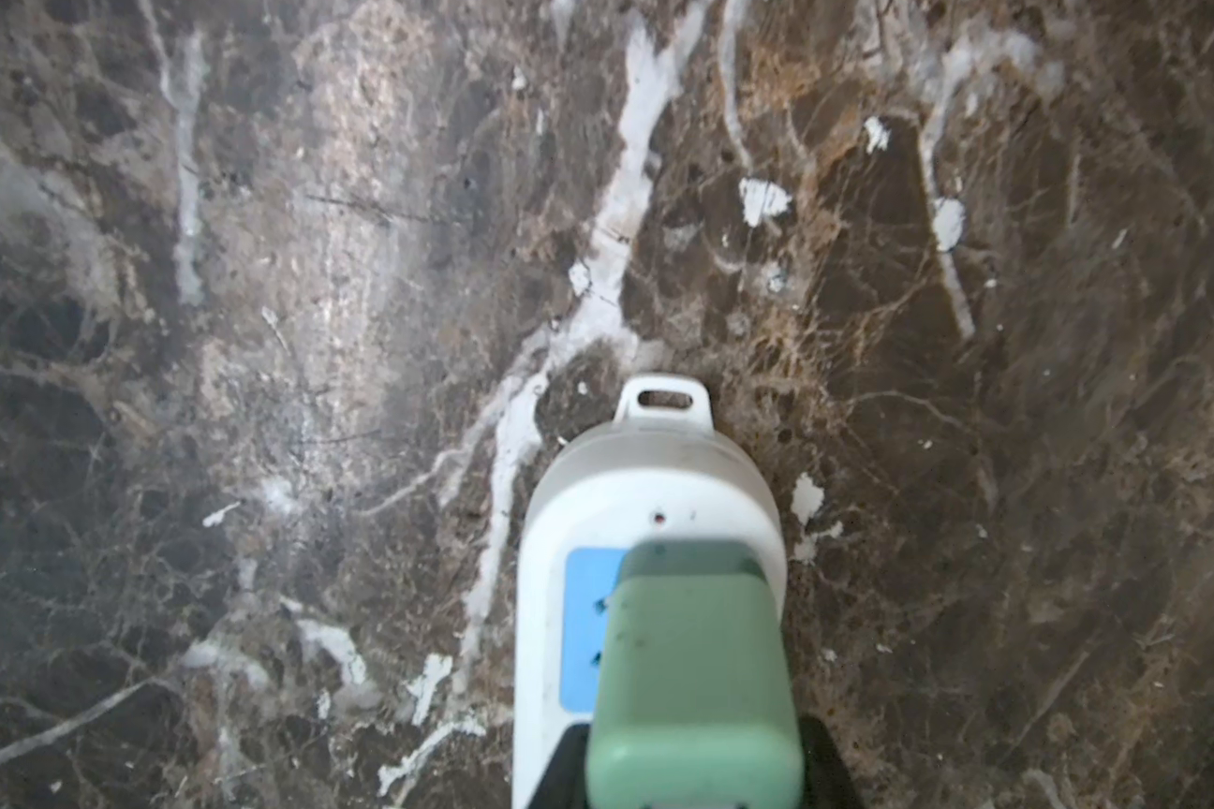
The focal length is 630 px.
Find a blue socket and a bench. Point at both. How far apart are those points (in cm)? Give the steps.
Blue socket: at (581, 627), depth ≈ 11.6 cm
Bench: at (187, 328), depth ≈ 12.7 cm
Gap across the image ≈ 9.7 cm
Depth gap = 12.7 - 11.6 = 1.1 cm
Distance = √(gap across the image² + depth gap²) = √(9.7² + 1.1²) = 9.8 cm
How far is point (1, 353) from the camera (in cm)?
12.6
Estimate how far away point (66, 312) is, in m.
0.125
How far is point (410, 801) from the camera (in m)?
0.161
